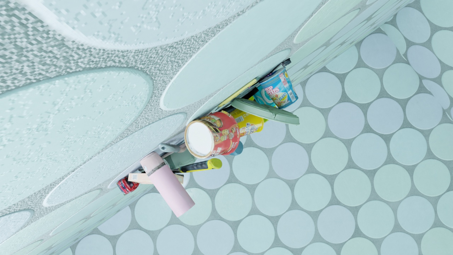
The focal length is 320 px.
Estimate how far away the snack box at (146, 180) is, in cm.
104.9
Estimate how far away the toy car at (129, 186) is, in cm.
107.9
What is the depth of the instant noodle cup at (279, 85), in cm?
102.2
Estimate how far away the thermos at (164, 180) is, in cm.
96.0
